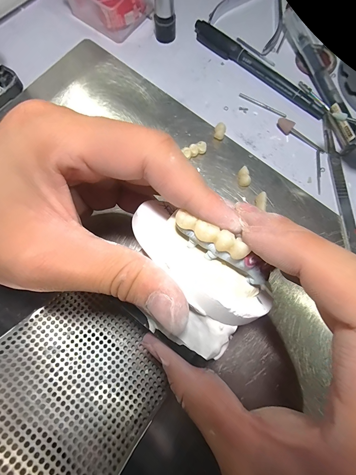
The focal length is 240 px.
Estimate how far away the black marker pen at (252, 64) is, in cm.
21.2
